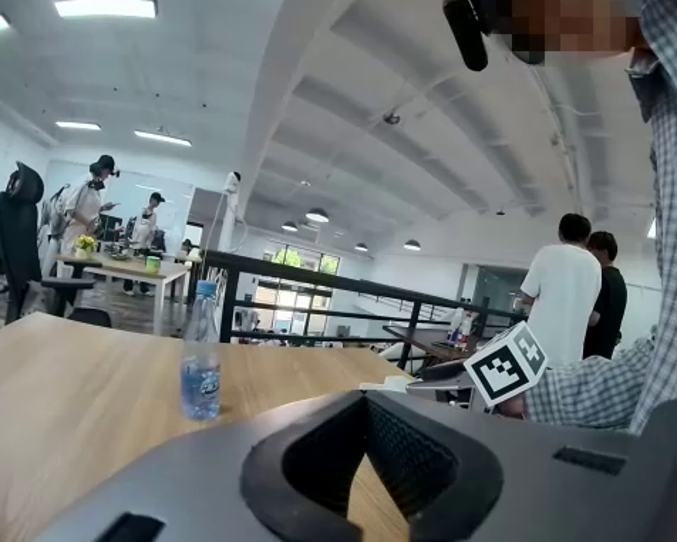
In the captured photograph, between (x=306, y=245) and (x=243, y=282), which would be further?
(x=243, y=282)

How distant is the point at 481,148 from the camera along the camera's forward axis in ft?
8.684

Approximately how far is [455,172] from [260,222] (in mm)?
5588

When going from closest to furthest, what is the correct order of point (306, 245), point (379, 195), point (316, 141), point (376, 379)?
point (376, 379) < point (316, 141) < point (379, 195) < point (306, 245)

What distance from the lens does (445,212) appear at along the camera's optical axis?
5473 millimetres

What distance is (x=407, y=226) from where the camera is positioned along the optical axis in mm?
6316

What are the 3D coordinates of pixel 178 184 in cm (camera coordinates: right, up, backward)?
(-362.3, 197.7, -420.0)

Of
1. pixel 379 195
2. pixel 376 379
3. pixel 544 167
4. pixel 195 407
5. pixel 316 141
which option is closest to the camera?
pixel 195 407

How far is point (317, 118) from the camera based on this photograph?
3.496 m

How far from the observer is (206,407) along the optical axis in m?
0.289

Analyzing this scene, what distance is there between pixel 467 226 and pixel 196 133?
6.975 m

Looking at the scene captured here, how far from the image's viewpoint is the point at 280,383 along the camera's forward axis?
46.9 cm

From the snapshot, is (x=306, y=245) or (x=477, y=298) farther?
(x=306, y=245)

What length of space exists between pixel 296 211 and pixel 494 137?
5.729 meters

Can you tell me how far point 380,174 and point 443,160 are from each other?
157.9 centimetres

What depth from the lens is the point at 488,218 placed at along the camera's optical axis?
4551mm

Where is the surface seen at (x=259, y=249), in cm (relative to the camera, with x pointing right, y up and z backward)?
(-241.8, 66.5, -648.4)

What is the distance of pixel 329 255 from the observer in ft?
21.655

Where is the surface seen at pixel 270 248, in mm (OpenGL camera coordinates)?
(-2088, 711, -6580)

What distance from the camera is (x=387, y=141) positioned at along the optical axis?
3.485 m

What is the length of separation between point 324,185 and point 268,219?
2.148 meters

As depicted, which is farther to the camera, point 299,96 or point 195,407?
point 299,96

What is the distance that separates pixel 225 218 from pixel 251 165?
2715mm
